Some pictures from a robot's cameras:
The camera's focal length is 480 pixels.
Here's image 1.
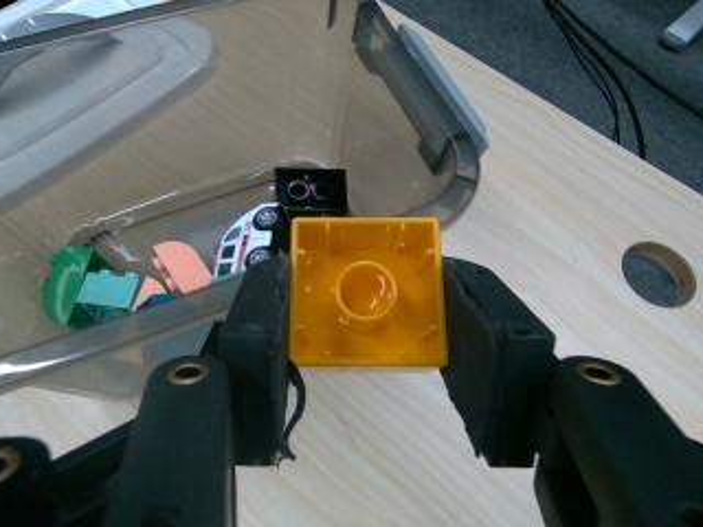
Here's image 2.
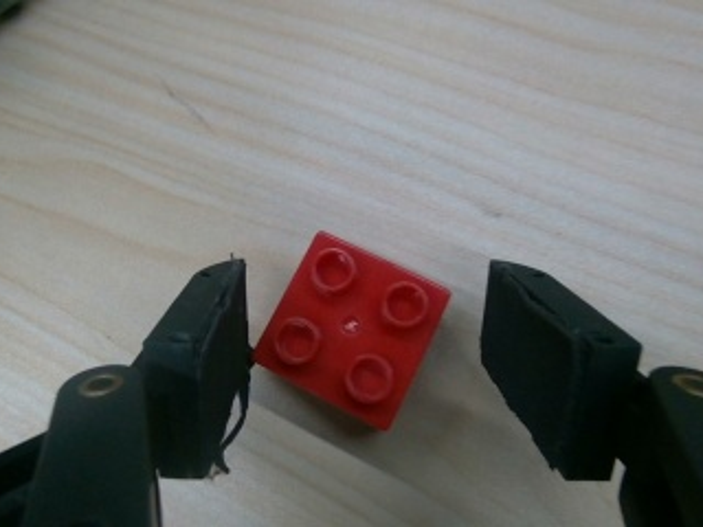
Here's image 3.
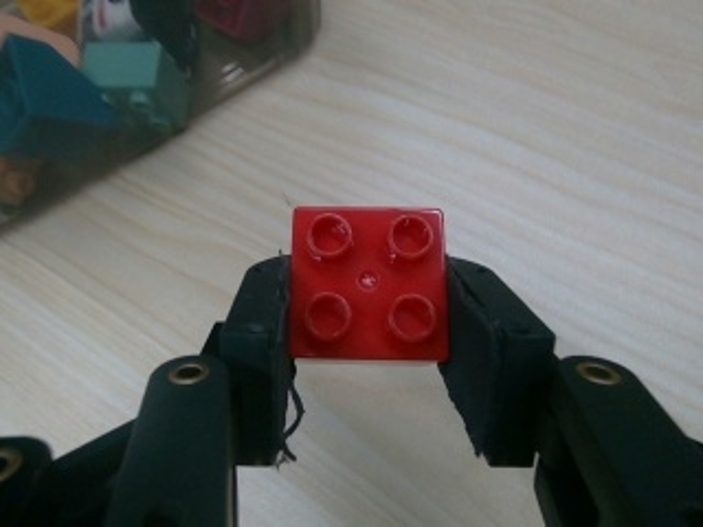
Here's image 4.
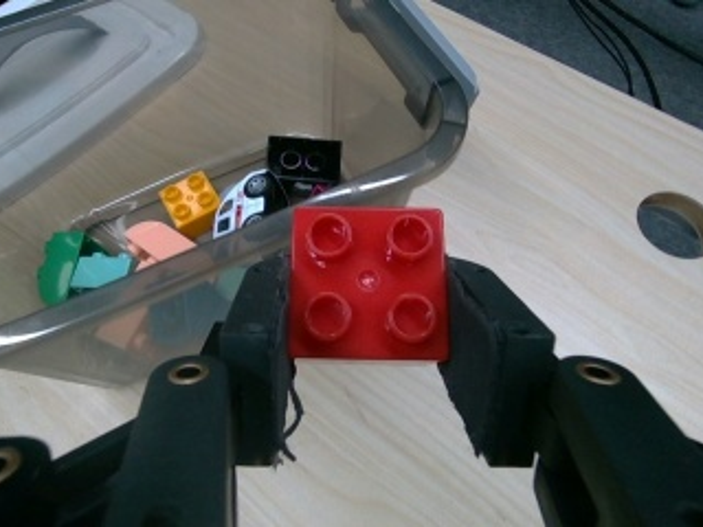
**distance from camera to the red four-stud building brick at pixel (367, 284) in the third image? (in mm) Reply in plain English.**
Depth: 98 millimetres.

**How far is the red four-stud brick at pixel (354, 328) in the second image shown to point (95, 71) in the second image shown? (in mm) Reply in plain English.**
Roughly 115 millimetres.

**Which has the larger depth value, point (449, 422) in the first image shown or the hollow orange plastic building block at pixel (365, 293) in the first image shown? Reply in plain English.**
Point (449, 422) in the first image shown lies farther out.

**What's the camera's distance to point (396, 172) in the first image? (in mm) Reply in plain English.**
262 millimetres.

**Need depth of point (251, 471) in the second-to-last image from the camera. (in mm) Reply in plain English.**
162 millimetres, roughly.

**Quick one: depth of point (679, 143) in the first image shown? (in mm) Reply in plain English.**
Close to 1253 millimetres.

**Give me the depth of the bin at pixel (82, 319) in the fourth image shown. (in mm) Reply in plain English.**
It's 149 millimetres away.

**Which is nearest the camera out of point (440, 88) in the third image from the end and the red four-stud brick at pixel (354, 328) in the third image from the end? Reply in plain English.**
The red four-stud brick at pixel (354, 328) in the third image from the end is closer to the camera.

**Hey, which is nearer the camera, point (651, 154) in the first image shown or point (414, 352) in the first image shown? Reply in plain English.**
Going with point (414, 352) in the first image shown.

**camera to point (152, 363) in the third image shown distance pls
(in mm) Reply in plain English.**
Its depth is about 176 millimetres.

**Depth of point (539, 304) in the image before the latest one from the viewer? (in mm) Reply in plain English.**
Estimated at 177 millimetres.

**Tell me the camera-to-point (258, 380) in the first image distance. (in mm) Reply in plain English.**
Approximately 73 millimetres.

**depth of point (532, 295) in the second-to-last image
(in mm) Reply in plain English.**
178 millimetres or so.

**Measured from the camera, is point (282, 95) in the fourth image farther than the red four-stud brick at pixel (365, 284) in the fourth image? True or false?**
True

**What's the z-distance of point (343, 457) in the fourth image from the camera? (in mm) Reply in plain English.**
Estimated at 254 millimetres.

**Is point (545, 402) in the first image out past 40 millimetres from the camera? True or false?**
True

